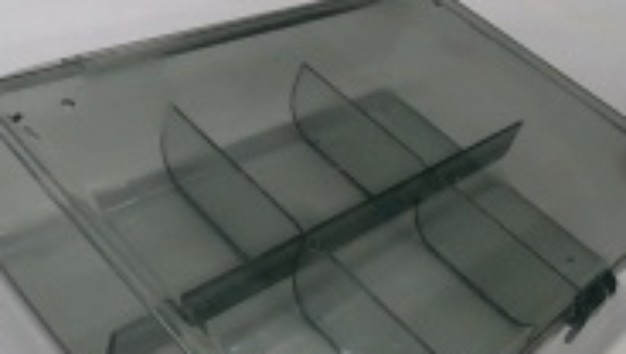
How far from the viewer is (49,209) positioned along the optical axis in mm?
155

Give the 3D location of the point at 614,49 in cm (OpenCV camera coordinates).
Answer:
(16.7, -7.1, 42.7)

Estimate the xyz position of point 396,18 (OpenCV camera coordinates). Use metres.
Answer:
(0.031, -0.059, 0.284)

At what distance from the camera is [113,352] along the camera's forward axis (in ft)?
0.51

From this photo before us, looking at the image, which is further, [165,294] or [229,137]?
[229,137]

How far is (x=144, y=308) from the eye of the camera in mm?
139

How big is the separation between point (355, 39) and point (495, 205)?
79 millimetres

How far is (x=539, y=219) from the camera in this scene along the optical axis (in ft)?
0.90

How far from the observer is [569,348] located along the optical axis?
23.2 centimetres

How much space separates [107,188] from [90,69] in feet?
0.14

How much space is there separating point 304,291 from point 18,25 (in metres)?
0.15

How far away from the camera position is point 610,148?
255 mm

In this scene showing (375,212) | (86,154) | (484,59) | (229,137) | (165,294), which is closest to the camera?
(165,294)

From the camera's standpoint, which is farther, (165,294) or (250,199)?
(250,199)

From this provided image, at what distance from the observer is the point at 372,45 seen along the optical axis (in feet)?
0.94

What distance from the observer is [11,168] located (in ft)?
0.53

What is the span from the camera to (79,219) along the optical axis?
0.482 feet

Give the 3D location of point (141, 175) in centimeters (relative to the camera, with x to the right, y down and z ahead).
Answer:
(-5.3, 0.0, 22.5)

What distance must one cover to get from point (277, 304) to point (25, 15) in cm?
15.7

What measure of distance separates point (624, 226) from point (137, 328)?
0.18 m

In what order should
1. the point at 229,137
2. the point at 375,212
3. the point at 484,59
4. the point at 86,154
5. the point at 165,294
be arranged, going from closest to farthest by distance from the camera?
the point at 165,294, the point at 86,154, the point at 375,212, the point at 229,137, the point at 484,59

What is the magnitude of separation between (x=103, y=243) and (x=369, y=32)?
6.27 inches

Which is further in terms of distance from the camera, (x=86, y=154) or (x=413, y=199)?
(x=413, y=199)
